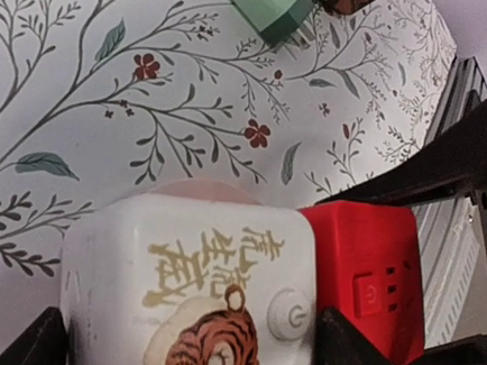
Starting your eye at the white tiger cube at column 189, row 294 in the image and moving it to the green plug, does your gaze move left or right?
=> right
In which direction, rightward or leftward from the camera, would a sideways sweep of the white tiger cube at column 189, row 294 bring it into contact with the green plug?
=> rightward
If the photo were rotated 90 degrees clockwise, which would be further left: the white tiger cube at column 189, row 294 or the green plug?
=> the white tiger cube
